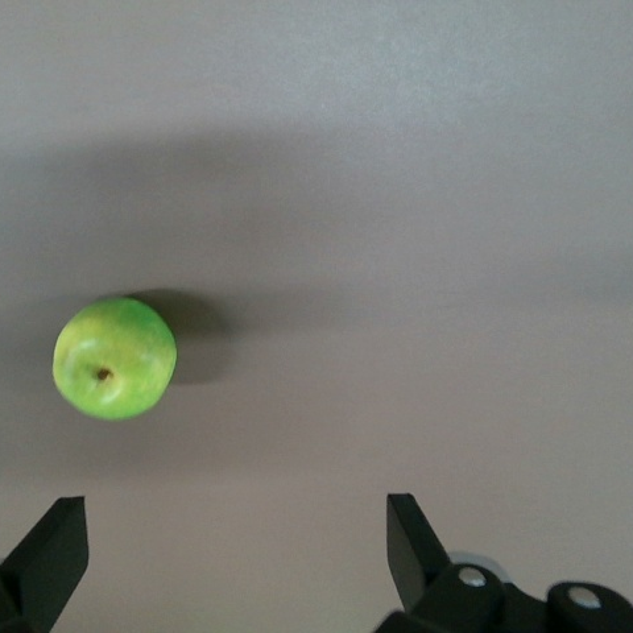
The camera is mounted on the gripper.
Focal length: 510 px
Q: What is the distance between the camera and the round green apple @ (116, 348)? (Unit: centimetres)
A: approx. 32.6 cm
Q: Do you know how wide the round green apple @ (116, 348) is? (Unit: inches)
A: approx. 3.2 in
